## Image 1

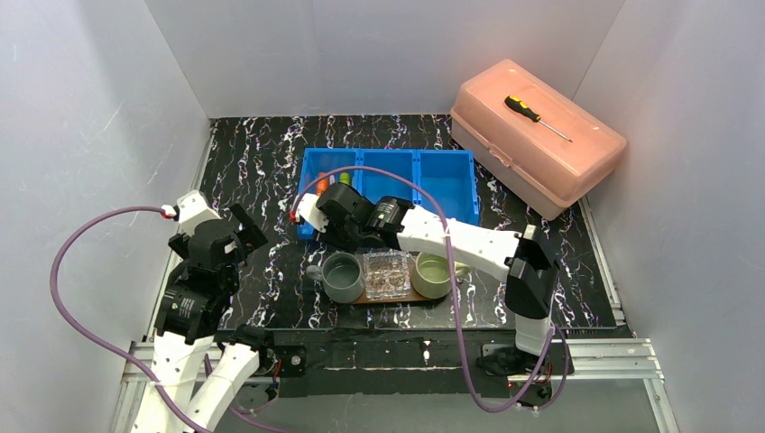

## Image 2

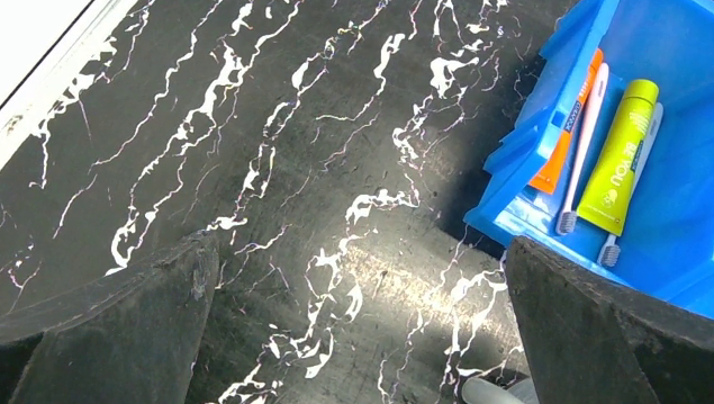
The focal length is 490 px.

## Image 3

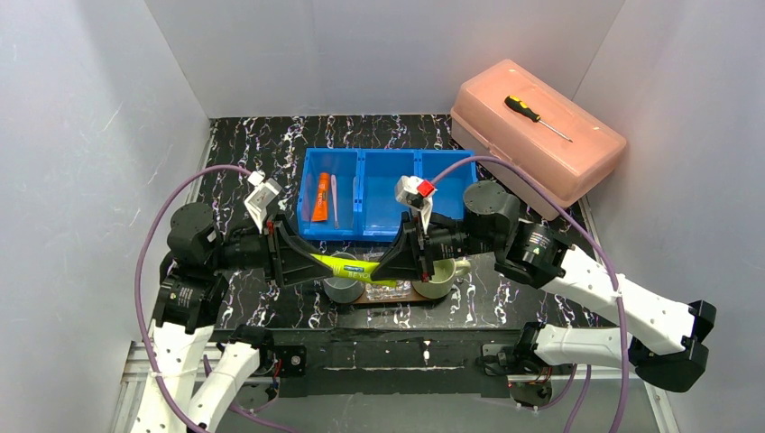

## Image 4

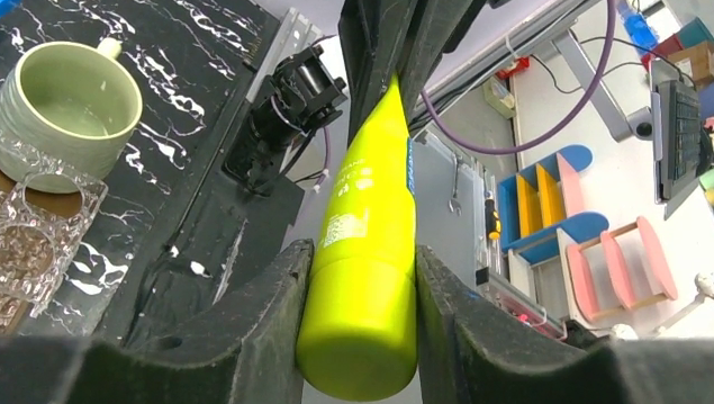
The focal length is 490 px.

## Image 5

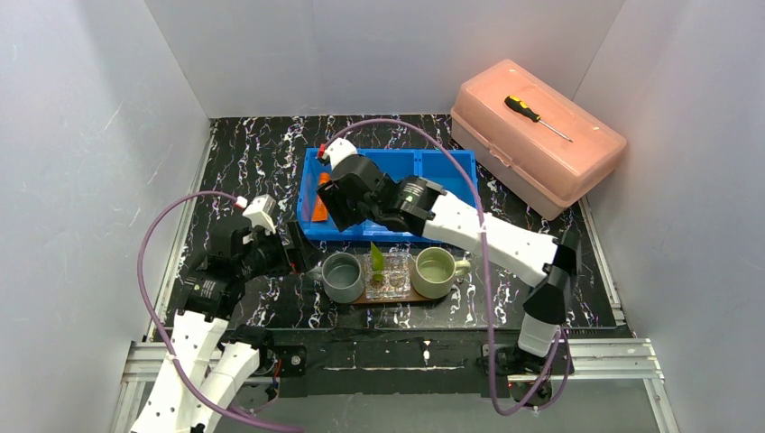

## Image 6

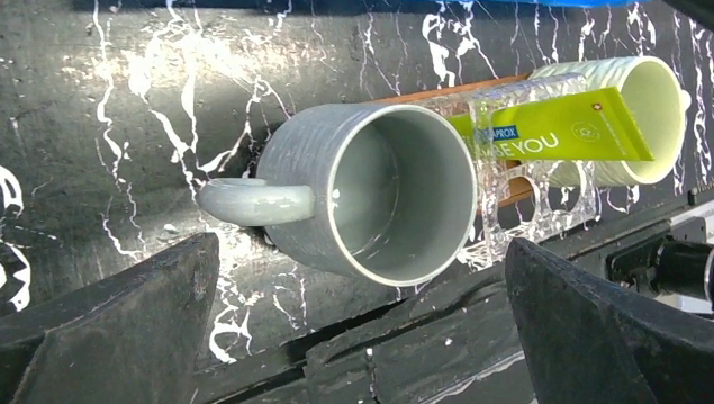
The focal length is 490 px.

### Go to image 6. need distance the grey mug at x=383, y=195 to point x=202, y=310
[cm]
19.7

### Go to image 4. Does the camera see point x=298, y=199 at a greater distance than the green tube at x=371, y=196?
yes

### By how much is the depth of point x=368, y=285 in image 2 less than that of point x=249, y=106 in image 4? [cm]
28.0

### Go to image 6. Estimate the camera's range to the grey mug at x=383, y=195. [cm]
32.2

